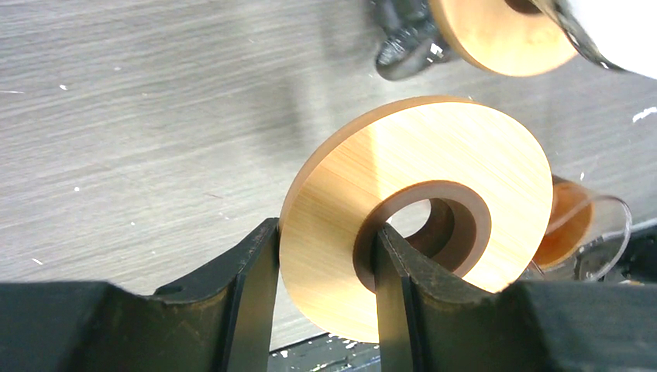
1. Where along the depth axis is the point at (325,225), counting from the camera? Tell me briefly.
Around 0.127 m.
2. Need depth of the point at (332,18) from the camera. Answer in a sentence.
I'd estimate 0.248 m.
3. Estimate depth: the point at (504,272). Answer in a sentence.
That's 0.158 m.
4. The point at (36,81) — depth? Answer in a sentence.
I'd say 0.216 m.
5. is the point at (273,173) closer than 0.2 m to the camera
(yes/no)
no
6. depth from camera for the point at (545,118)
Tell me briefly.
Close to 0.331 m.
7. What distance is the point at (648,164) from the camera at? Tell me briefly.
Maybe 0.394 m.
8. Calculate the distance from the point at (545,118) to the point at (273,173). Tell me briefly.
Roughly 0.274 m in a straight line.
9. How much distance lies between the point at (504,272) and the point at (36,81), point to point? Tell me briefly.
About 0.301 m, straight-line.
